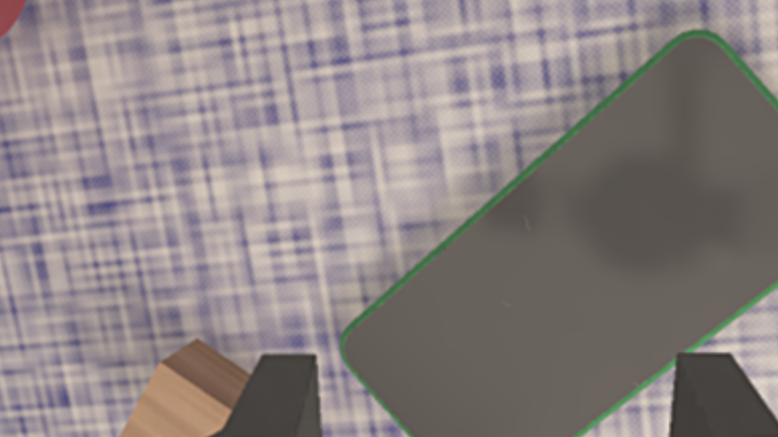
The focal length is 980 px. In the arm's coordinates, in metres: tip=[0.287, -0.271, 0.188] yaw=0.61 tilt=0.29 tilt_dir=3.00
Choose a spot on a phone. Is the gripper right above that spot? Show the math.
Phone: pixel (599, 266)
Going straight down, the gripper lands at: (558, 270)
Offset right in the image ≈ 0.012 m
Offset up in the image ≈ 0.001 m
Image right, in the arm's axes = (cos(yaw), sin(yaw)) = (cos(0.61), sin(0.61)) = (0.820, 0.573)
Image up, in the arm's axes = (-sin(yaw), cos(yaw)) = (-0.573, 0.820)
Move = offset right × image right + offset up × image up = 0.012 × (0.820, 0.573) + 0.001 × (-0.573, 0.820) = (0.009, 0.008) m
Goal = tip + move = (0.287, -0.271) + (0.009, 0.008) = (0.296, -0.263) m
Distance to move = √(0.009² + 0.008²) = 0.012 m
Lined up (within 0.02 m)? 0.012 < 0.02, so yes
